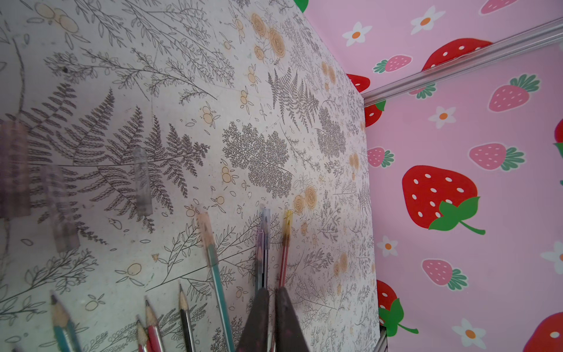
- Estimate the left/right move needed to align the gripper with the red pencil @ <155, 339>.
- left 0.088 m
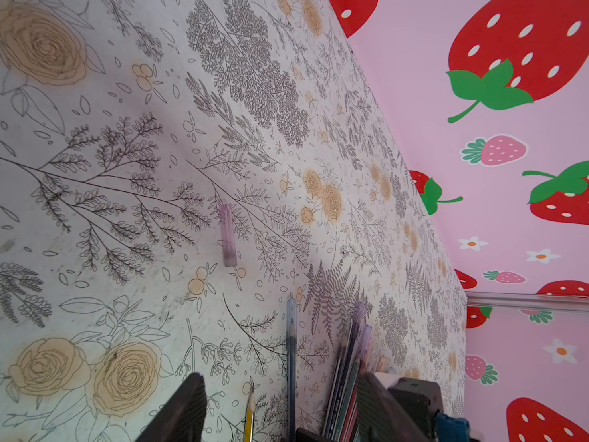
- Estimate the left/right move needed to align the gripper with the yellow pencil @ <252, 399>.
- left 0.026 m
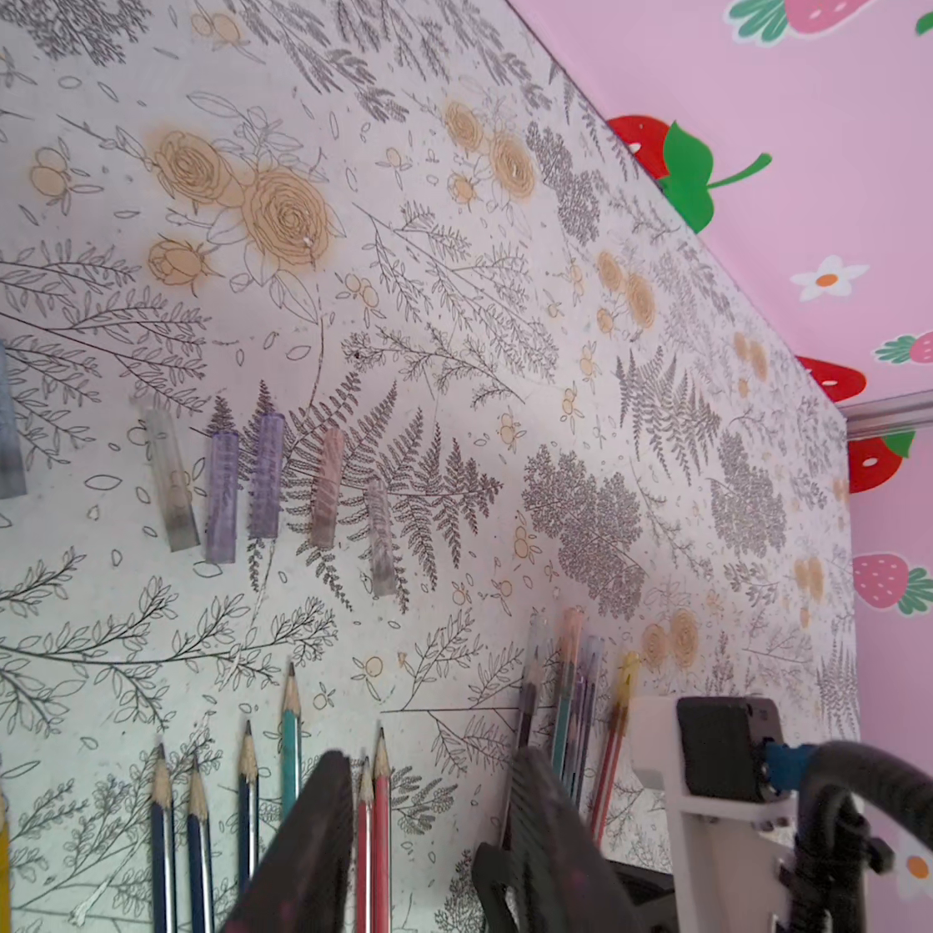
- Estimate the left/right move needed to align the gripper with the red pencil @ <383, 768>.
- left 0.023 m
